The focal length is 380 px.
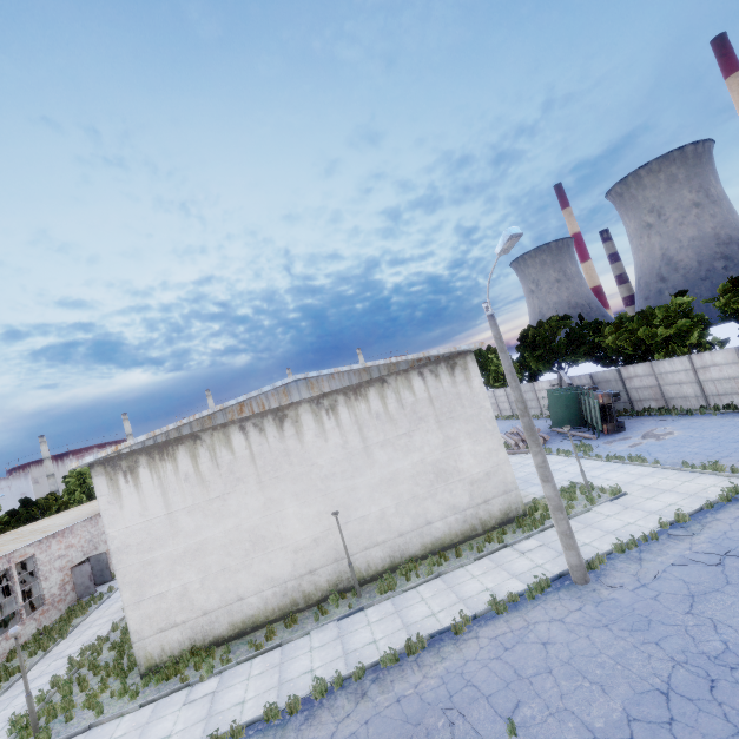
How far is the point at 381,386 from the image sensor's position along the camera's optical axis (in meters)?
16.7

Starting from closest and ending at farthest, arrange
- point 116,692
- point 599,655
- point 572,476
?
point 599,655 → point 116,692 → point 572,476

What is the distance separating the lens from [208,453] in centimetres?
1503

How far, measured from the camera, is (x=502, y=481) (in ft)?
56.0

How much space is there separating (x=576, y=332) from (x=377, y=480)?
32452 millimetres

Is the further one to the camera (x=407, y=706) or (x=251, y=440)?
(x=251, y=440)

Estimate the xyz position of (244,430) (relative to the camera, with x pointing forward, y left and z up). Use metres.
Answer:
(15.40, 5.10, -2.54)

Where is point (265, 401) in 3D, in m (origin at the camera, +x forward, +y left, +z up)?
(15.71, 4.32, -1.37)

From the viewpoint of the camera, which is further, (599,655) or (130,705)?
(130,705)

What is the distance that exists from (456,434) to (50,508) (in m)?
59.0

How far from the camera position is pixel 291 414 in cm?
1582

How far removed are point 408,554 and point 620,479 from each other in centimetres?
1085

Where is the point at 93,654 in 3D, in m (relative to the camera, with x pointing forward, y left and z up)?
(16.85, 12.30, -12.76)

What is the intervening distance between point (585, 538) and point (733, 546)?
13.3 ft

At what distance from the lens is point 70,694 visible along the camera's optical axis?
13.2m

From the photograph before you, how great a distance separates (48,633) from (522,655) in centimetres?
2497

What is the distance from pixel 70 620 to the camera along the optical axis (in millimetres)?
21899

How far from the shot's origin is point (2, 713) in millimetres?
14253

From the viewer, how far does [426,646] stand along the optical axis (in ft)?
34.9

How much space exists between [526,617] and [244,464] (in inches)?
432

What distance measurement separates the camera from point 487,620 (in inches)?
431

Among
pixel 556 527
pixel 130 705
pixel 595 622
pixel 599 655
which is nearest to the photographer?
pixel 599 655

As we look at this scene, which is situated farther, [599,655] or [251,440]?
[251,440]
